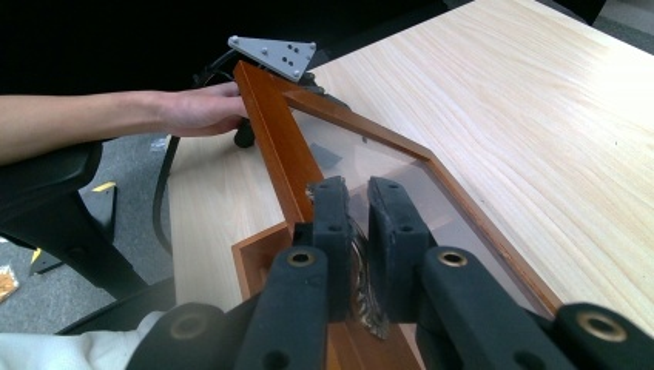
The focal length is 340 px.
Judging by eye, point (x=164, y=77) is 70.5 cm from the camera.
For point (x=617, y=70) versus point (x=25, y=70), the deeper object is point (x=25, y=70).
Measured in 3D, the distance from point (x=522, y=104) to point (x=537, y=230) is 16.9 cm.
Of point (x=537, y=230) and point (x=522, y=104), the camera is closer to point (x=537, y=230).
